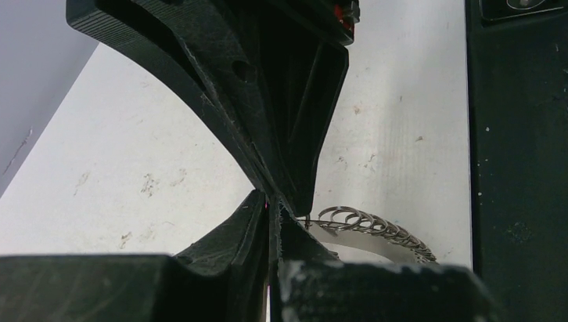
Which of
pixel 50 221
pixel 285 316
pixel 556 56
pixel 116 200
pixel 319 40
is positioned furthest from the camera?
pixel 50 221

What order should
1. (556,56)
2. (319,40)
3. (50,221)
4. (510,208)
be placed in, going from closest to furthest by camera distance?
(319,40)
(510,208)
(556,56)
(50,221)

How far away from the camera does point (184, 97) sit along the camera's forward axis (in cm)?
13.3

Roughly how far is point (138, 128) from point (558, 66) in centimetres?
48.7

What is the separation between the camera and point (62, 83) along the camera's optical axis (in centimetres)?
70.1

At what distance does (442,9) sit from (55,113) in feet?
2.214

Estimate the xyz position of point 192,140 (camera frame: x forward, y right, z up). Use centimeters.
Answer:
(42.6, -11.6, 2.6)

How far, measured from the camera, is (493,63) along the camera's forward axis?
0.300 metres

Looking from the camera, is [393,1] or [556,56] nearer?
[556,56]

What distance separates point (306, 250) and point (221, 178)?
30.0 cm

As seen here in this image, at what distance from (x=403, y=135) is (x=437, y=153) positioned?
0.115 feet

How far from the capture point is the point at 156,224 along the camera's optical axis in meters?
0.378

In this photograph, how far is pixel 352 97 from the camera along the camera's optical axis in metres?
0.350

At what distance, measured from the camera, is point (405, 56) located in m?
0.347

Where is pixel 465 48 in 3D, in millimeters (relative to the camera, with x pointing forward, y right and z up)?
(321, 172, 107)

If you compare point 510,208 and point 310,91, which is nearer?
point 310,91

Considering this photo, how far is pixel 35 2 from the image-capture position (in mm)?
651

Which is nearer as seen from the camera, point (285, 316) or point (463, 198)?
point (285, 316)

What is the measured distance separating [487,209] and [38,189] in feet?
1.988

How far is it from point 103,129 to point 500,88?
0.533 m

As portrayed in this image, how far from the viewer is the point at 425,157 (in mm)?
284

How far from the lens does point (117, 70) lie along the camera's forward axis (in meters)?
0.621

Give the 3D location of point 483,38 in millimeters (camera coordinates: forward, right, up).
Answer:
(317, 188, 115)
